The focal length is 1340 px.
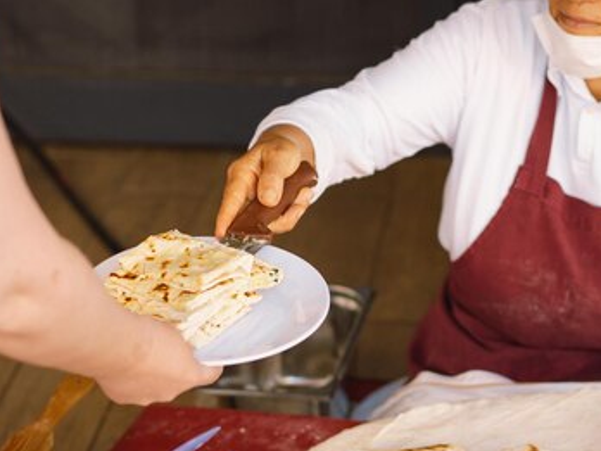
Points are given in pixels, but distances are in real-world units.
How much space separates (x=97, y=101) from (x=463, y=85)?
2.66 m

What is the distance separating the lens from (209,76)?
4784 millimetres

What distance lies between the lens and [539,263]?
235 centimetres

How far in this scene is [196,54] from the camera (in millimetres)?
4785

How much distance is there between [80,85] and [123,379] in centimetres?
354

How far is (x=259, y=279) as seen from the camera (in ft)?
5.96

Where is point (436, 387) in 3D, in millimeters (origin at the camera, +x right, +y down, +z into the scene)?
(236, 283, 2329)

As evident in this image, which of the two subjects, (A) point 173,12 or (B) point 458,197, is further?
(A) point 173,12

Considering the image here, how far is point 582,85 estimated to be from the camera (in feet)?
7.57

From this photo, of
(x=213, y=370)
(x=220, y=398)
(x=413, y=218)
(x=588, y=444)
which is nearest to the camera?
(x=213, y=370)

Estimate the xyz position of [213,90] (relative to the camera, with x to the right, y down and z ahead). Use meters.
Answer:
(-0.31, -0.48, 4.78)

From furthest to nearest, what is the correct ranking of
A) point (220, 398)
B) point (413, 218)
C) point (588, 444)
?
point (413, 218)
point (220, 398)
point (588, 444)

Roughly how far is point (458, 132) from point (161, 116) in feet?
8.38

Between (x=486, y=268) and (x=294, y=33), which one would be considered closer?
(x=486, y=268)

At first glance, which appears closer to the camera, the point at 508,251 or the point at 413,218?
the point at 508,251

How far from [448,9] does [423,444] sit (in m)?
2.87

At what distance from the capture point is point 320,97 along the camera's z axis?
2.38 metres

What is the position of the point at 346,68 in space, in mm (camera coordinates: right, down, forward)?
(161, -553, 4740)

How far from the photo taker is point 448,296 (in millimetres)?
2577

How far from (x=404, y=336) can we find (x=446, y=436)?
187 centimetres

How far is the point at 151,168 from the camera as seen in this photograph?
15.7 feet

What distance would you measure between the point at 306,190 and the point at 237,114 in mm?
2673

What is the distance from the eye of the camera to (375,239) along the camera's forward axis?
14.1 ft
